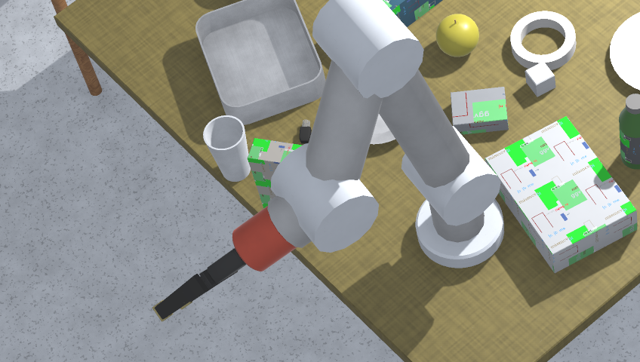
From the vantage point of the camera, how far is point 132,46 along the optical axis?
357.0cm

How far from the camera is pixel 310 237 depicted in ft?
9.14

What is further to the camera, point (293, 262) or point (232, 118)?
point (293, 262)

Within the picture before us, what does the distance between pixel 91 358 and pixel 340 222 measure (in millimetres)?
1483

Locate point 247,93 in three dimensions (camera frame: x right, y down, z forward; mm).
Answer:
(-124, -150, 3471)

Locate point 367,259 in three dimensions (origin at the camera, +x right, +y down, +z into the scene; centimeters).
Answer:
(7.6, 12.6, 325.6)

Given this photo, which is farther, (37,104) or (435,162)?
(37,104)

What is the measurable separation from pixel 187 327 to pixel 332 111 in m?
1.48

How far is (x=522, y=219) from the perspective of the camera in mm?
3218

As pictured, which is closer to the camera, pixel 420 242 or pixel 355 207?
pixel 355 207

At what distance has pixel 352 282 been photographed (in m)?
3.24

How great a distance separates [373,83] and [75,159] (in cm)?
180.4

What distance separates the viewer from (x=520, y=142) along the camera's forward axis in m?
3.26

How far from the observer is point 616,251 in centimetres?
319.5

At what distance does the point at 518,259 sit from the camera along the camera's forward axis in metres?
3.21

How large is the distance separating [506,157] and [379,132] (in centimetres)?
24.3

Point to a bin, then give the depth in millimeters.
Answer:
(260, 58), 3508 millimeters

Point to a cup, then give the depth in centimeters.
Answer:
(228, 146), 337.5 centimeters

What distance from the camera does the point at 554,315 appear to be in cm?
314.9
